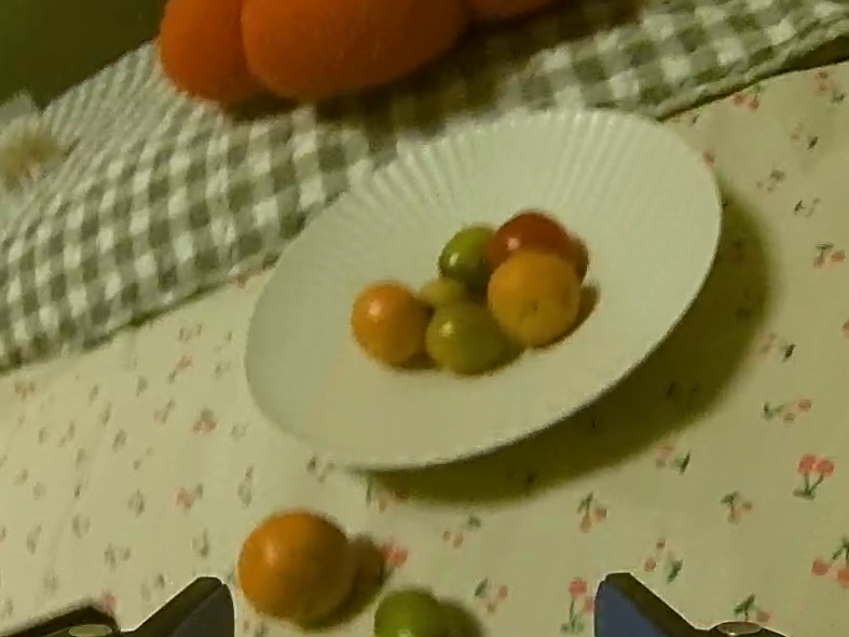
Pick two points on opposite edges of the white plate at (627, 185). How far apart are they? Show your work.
Actual size ~ 20.3 cm
Edge pixels: (252, 395), (712, 178)
Size in pixels = sqrt((712 - 252)**2 + (395 - 178)**2) = 509 px
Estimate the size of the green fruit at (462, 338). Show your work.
Actual size ~ 3.1 cm
Edge pixels: (440, 308), (486, 371)
Size in pixels = sqrt((486 - 440)**2 + (371 - 308)**2) = 78 px
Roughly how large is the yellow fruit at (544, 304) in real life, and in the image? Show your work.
Actual size ~ 3.6 cm
Edge pixels: (502, 262), (570, 329)
Size in pixels = sqrt((570 - 502)**2 + (329 - 262)**2) = 95 px
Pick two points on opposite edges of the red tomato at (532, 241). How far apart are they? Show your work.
Actual size ~ 3.8 cm
Edge pixels: (490, 239), (580, 244)
Size in pixels = sqrt((580 - 490)**2 + (244 - 239)**2) = 90 px
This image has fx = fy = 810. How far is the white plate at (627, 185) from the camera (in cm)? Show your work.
Depth = focal length * actual size / size in pixels = 810 * 20.3 / 509 = 32.3 cm
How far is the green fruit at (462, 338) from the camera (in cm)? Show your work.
Depth = focal length * actual size / size in pixels = 810 * 3.1 / 78 = 32.2 cm
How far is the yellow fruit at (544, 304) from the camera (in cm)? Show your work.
Depth = focal length * actual size / size in pixels = 810 * 3.6 / 95 = 30.7 cm
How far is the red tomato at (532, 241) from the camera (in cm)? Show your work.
Depth = focal length * actual size / size in pixels = 810 * 3.8 / 90 = 34.2 cm
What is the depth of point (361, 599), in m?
0.281
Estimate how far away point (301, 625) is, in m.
0.284
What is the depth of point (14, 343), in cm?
52.2
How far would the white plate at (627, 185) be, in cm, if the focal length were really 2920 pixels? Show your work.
Depth = focal length * actual size / size in pixels = 2920 * 20.3 / 509 = 116.5 cm
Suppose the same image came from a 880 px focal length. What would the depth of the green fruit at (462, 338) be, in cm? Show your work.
Depth = focal length * actual size / size in pixels = 880 * 3.1 / 78 = 35.0 cm
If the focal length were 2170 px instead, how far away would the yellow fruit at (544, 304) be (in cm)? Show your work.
Depth = focal length * actual size / size in pixels = 2170 * 3.6 / 95 = 82.2 cm
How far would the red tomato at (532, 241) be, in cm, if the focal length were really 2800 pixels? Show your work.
Depth = focal length * actual size / size in pixels = 2800 * 3.8 / 90 = 118.2 cm
